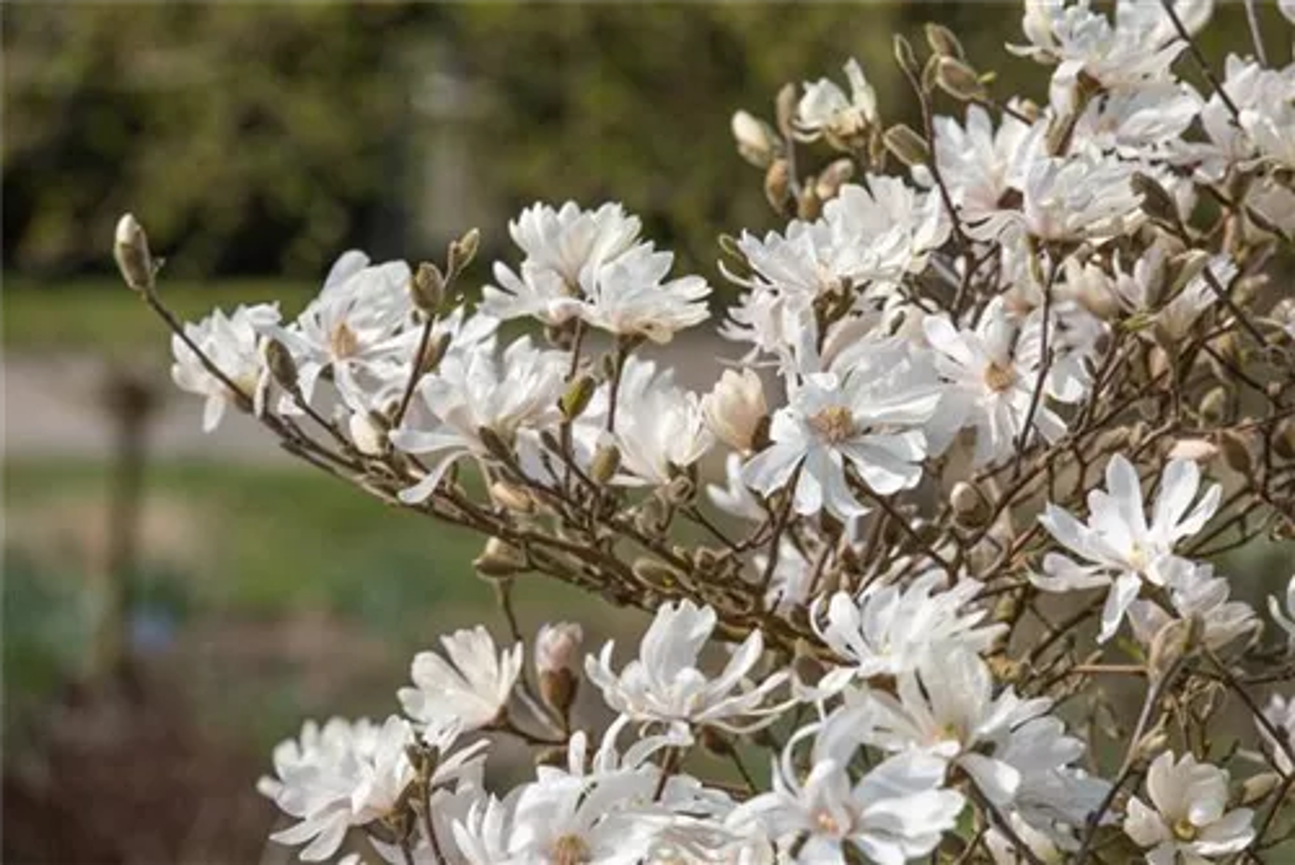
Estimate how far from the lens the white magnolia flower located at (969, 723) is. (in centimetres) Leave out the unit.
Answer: 122
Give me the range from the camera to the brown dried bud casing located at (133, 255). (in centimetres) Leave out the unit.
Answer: 147
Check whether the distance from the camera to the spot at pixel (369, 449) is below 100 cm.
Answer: No.
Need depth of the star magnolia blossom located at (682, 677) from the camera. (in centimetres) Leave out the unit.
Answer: 130
